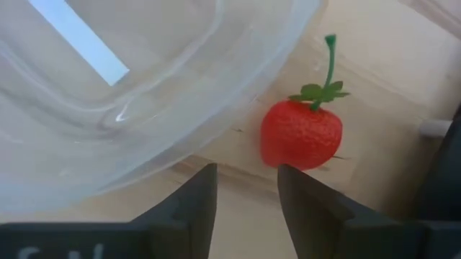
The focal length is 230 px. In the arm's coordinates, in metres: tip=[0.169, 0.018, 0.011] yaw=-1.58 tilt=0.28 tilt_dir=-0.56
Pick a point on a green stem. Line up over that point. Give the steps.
Green stem: at (331, 63)
Going straight down, the gripper lands at: (239, 156)
Offset right in the image ~ 0.056 m
Offset up in the image ~ 0.055 m
Image right, in the arm's axes = (cos(yaw), sin(yaw)) = (cos(-1.58), sin(-1.58)) = (-0.009, -1.000)
Image up, in the arm's axes = (-sin(yaw), cos(yaw)) = (1.000, -0.009)
Move = offset right * image right + offset up * image up = 0.056 * (-0.009, -1.000) + 0.055 * (1.000, -0.009) = (0.054, -0.056) m
New position = tip + move = (0.169, 0.018) + (0.054, -0.056) = (0.223, -0.038) m
Distance to move = sqrt(0.054**2 + (-0.056)**2) = 0.078 m
Already lined up (within 0.02 m)? 0.078 >= 0.02, so no
